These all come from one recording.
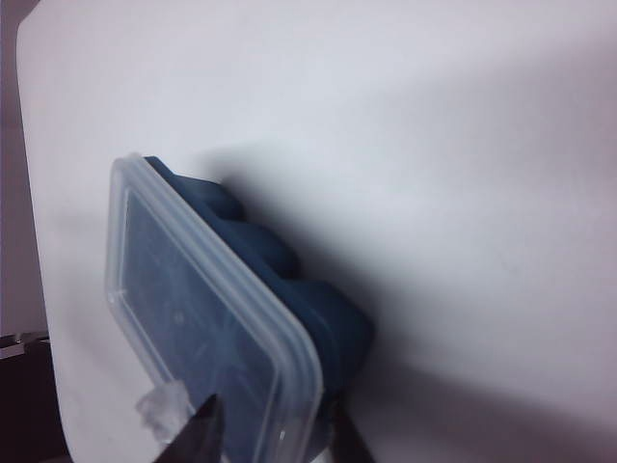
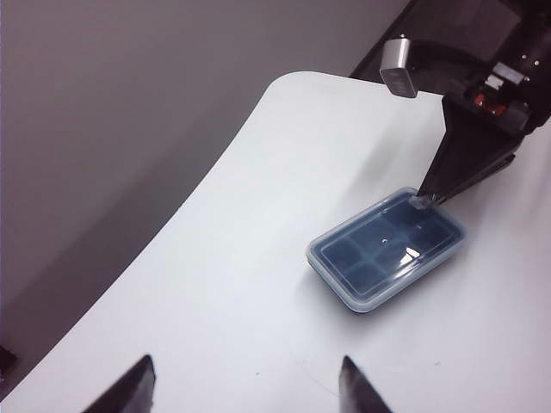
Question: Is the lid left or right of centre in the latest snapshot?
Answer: right

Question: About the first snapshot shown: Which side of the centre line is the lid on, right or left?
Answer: left

